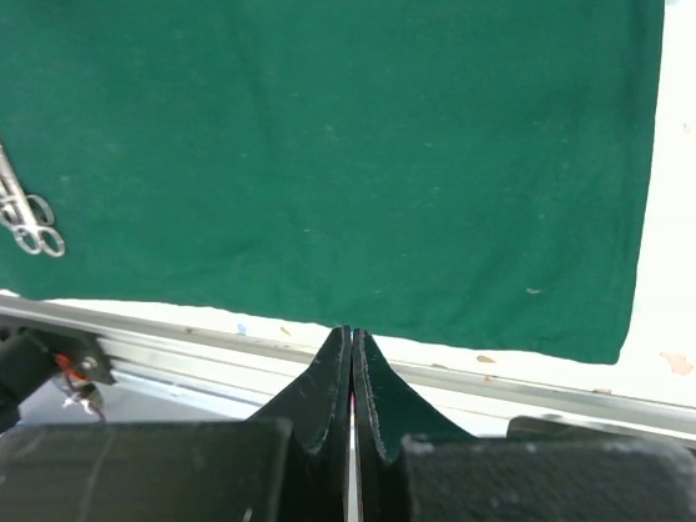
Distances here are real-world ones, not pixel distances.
The estimated distance from the spot at (216, 256) to the spot at (321, 496) is 11.8 in.
The camera sees the spot at (144, 23) at a depth of 10.4 in.
The camera sees the spot at (331, 322) at a depth of 12.8 in.
distance from the spot at (473, 352) to the spot at (420, 390) is roughly 2.2 in
The depth at the spot at (208, 287) is 14.0 in.
Ranking the spot at (420, 390) and the spot at (321, 496) by depth, the farther comes out as the spot at (420, 390).
